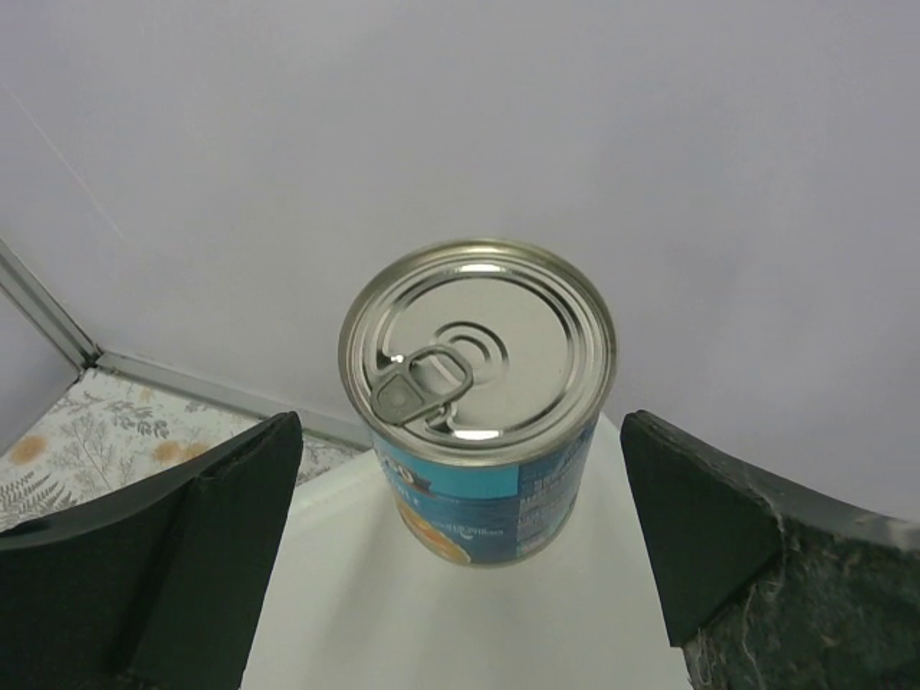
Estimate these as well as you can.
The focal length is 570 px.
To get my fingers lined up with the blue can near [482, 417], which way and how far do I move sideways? 0.2 in right
